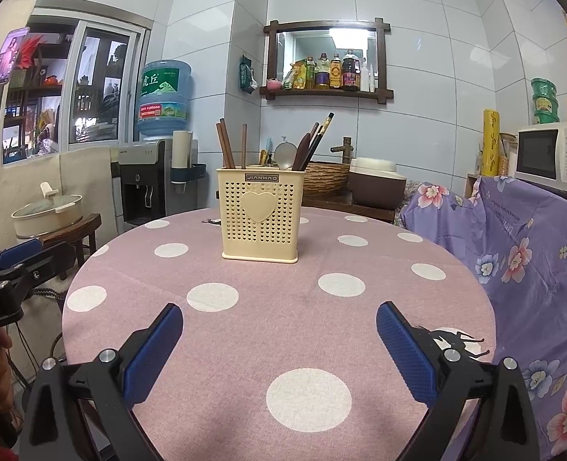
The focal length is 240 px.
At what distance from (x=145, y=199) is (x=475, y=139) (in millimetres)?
1798

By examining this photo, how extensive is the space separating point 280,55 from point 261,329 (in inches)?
61.13

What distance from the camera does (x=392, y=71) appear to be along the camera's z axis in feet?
3.449

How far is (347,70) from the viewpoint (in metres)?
1.048

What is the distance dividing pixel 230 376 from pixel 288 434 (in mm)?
76

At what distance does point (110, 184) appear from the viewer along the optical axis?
3.220 ft

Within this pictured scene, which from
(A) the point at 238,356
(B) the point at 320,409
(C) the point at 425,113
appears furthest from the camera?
(C) the point at 425,113

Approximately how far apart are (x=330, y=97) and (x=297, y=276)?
121.8 cm

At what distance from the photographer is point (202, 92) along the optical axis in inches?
40.89

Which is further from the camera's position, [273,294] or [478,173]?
[478,173]

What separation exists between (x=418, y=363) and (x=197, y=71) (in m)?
1.382

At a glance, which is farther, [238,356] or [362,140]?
[362,140]

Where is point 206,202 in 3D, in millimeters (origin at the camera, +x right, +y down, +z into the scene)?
(-401, -148, 1210)

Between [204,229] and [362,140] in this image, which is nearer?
[204,229]

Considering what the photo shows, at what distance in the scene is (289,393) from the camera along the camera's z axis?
16.8cm

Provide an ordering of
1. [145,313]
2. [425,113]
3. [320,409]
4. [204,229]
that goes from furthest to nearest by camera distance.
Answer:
[425,113] > [204,229] > [145,313] > [320,409]

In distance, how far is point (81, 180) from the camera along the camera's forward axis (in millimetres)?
812

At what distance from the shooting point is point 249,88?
1101 millimetres

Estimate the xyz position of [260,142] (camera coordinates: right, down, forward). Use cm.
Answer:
(-14.4, -54.5, 143.4)

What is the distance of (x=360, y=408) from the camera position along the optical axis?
0.494 feet

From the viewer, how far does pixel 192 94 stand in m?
1.059

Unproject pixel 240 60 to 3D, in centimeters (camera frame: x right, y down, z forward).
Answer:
(-22.2, -90.4, 104.5)

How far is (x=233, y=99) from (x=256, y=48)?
449 mm
